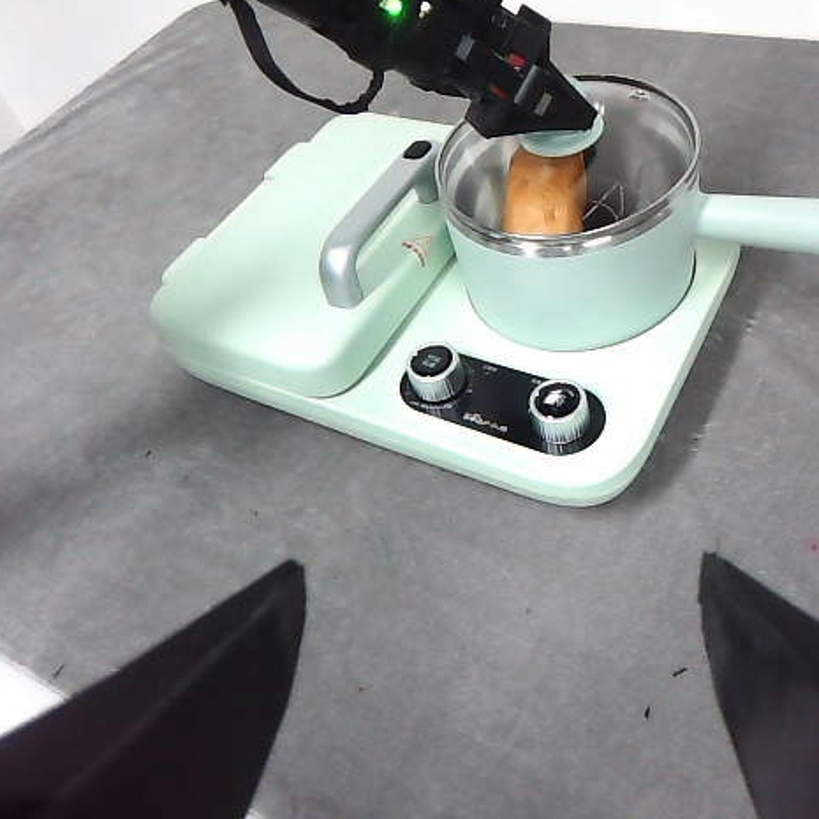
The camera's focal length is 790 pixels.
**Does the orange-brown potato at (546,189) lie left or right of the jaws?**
right

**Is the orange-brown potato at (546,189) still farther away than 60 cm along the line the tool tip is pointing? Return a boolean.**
false

